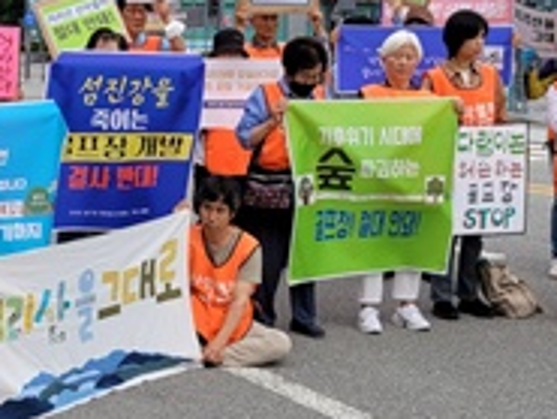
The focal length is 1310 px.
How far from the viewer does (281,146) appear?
7.58 m

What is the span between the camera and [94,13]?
969 cm

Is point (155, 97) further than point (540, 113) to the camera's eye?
No

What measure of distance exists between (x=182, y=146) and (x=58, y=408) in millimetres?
2556

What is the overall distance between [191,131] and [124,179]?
51 centimetres

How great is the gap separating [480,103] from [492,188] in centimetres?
52

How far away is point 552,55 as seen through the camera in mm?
14560

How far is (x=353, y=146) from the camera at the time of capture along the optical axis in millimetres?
7754

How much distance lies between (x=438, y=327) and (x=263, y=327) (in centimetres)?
137

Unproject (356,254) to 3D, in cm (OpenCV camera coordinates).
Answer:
(45, 26, 789)

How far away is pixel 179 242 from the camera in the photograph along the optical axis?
22.5ft

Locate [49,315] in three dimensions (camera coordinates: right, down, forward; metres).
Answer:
(-1.05, 0.49, 5.95)

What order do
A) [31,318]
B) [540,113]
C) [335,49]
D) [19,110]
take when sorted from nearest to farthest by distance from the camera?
[31,318] → [19,110] → [335,49] → [540,113]

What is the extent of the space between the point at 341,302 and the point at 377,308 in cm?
42

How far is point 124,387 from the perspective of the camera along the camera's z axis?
6.38 metres

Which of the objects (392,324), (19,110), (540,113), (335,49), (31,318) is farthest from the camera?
(540,113)

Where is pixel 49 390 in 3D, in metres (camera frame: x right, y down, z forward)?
(-1.05, 0.84, 5.98)

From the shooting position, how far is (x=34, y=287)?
5.81m

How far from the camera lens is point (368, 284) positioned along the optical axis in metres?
8.08

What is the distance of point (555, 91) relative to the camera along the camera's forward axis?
843 cm

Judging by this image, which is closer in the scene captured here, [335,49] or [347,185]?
[347,185]

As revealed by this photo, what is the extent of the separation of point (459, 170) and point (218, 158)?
1458mm

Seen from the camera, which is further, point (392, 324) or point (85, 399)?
point (392, 324)
